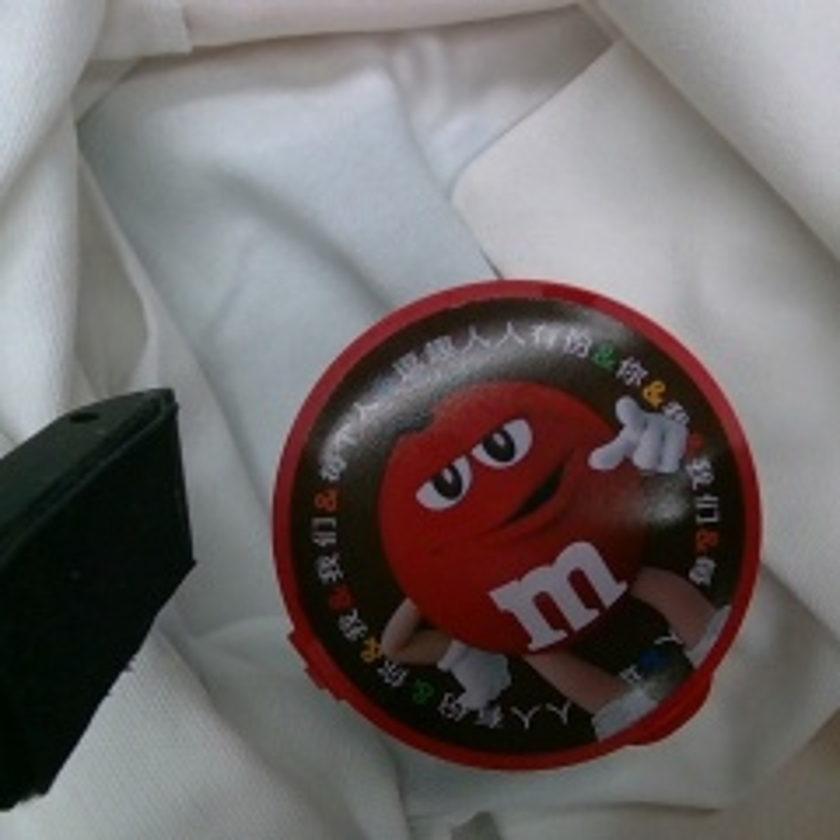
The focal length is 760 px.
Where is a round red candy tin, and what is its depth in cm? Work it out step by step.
Location: (519, 495)
Opposite edges: (516, 281), (516, 768)
Size in the image = 768 − 281 = 487 px
Physical size ≈ 6.4 cm
Depth = focal length × physical size ÷ size in the image = 760 × 6.4 ÷ 487 = 10.0 cm
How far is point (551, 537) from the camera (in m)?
0.10
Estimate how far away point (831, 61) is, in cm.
14.4
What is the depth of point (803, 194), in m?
0.15
